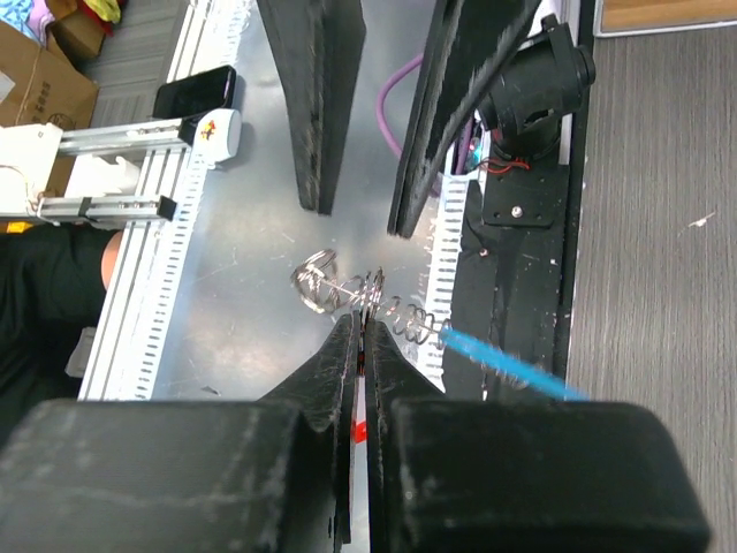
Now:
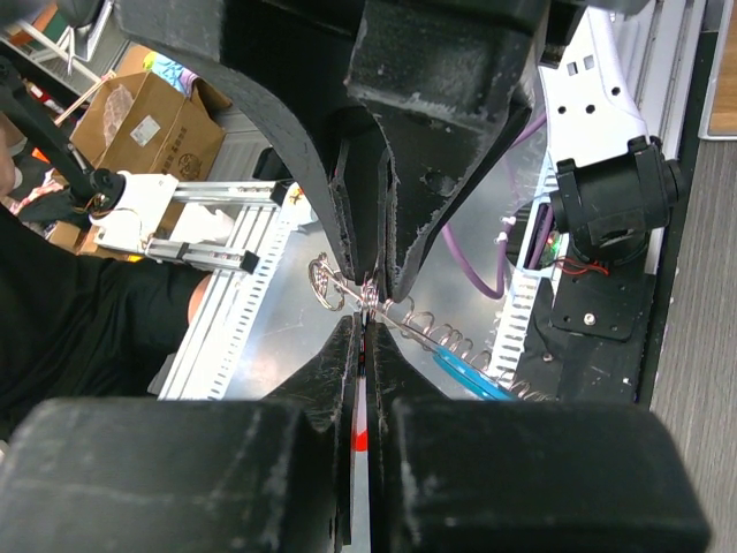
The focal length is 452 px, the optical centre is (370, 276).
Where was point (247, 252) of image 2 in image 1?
[162, 198]
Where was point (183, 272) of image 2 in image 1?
[87, 233]
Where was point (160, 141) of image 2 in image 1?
[19, 99]
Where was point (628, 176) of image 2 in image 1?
[544, 57]
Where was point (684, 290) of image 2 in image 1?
[593, 175]
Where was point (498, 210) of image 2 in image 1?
hidden
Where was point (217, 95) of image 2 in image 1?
[79, 42]
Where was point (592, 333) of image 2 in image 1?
[520, 224]
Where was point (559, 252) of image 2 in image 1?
[482, 156]
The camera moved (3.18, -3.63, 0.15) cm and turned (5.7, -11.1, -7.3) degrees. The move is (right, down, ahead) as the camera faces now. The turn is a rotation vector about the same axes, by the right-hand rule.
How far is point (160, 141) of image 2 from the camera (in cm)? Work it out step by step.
Match in image 1: (19, 99)
Lens distortion: small
Corrected for the turn = (19, 99) rotated by (-5.7, 11.1, 7.3) degrees = (169, 134)
Shift in x = 169 − 160 = 9 px, too small to triangulate
Depth by eye ≈ 203.4 cm
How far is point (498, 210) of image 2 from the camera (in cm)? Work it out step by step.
Match in image 1: hidden, so can't triangulate
Depth by eye ≈ 51.7 cm
